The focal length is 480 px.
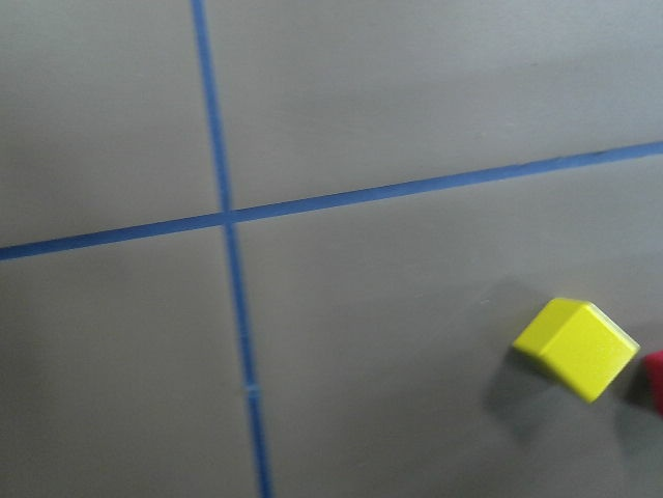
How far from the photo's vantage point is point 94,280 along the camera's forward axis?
358mm

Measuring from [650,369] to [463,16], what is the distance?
0.309 m

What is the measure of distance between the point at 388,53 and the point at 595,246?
0.218 m

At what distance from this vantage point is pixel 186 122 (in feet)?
1.196

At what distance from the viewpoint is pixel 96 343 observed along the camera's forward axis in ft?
1.170

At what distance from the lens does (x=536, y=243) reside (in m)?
0.369

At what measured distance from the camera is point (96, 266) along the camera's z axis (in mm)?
359

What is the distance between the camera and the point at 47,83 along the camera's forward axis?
36.2 cm

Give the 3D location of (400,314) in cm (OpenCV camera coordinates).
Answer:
(5.2, 4.8, 36.4)

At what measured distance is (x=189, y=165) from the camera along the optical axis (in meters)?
0.364

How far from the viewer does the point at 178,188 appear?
36.3cm

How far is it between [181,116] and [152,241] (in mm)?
97

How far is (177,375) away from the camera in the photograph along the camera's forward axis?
358 millimetres

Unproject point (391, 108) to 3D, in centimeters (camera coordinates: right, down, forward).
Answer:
(4.6, -11.0, 37.0)

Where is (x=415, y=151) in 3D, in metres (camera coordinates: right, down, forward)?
(0.065, -0.076, 0.369)

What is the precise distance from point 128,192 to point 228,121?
9.2cm

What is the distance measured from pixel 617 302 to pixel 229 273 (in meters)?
0.298

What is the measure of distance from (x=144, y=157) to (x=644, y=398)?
0.424 meters
